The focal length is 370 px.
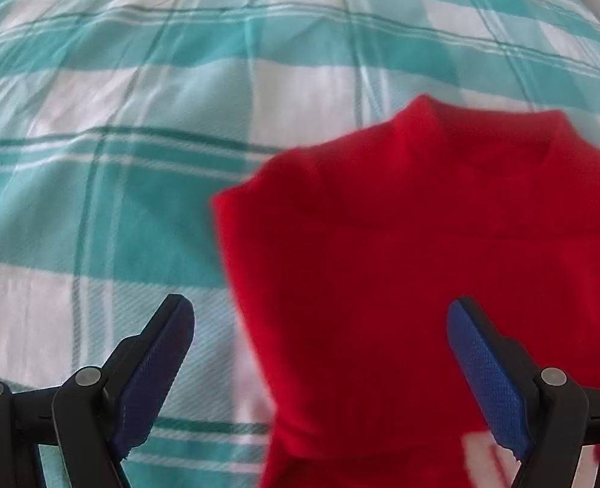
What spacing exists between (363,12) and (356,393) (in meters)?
0.337

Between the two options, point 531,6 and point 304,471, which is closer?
point 304,471

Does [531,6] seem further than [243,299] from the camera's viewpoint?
Yes

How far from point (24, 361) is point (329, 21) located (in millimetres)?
355

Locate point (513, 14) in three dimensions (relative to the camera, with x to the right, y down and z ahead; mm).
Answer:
(277, -290, 356)

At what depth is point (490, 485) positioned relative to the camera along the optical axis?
15.9cm

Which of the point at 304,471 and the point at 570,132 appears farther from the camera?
the point at 570,132

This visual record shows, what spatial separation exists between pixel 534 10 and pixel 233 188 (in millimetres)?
493

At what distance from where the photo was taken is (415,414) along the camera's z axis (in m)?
0.177

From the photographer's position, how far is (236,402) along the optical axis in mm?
186

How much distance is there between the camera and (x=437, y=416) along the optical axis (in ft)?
0.584

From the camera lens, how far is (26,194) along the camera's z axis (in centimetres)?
19.5

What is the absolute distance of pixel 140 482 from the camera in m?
0.158

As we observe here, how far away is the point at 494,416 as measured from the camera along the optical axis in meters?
0.078

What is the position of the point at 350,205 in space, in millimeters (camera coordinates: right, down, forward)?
(30, -23, 222)

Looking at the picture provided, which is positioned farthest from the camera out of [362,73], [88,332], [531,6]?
[531,6]

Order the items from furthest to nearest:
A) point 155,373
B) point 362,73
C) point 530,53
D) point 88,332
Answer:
point 530,53, point 362,73, point 88,332, point 155,373

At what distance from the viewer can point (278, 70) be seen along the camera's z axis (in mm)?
261

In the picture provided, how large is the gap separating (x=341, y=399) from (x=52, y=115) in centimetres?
27.4

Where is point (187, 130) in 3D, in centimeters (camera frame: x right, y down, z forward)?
(-7.4, -7.2, 22.7)

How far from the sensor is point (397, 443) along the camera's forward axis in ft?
0.562

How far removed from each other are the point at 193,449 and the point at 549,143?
33.0 cm

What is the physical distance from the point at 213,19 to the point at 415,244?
267mm
